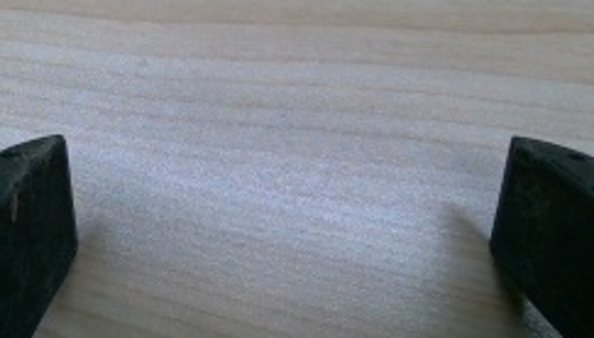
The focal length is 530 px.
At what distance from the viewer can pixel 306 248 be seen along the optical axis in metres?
0.10

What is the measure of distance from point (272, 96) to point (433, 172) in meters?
0.04

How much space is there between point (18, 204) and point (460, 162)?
0.08 meters

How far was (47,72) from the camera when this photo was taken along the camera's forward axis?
11.0 cm

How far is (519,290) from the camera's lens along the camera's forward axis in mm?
100

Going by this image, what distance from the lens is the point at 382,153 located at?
10.9cm

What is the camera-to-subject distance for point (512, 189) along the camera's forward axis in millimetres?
88

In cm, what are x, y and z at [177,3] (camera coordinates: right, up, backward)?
(-2.8, 3.9, -12.1)

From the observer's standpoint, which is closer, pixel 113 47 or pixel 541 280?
pixel 541 280

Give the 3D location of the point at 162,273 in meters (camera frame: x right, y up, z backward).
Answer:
(-0.024, -0.019, -0.094)

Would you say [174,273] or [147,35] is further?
[147,35]

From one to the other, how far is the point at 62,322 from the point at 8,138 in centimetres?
4.0

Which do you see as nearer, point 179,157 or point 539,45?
point 179,157

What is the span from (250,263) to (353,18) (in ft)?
0.20

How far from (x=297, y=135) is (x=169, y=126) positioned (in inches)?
1.03

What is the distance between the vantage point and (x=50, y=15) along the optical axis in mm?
116

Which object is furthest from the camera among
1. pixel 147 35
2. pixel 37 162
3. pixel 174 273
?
pixel 147 35

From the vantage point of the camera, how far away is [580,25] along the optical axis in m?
0.13

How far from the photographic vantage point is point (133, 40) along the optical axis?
0.12 metres

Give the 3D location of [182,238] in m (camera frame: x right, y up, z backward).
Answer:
(-0.021, -0.013, -0.097)

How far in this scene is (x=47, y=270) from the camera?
0.248 ft

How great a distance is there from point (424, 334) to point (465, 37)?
67 mm

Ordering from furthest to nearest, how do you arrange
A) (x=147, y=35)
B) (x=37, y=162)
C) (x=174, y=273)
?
(x=147, y=35)
(x=174, y=273)
(x=37, y=162)
